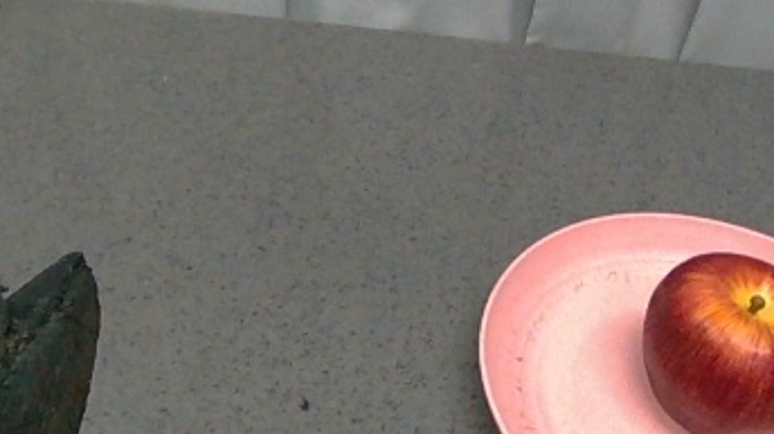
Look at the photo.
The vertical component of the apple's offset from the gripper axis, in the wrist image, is 20 centimeters down.
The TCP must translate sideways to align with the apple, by 14 centimeters right.
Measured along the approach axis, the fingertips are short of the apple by 21 centimeters.
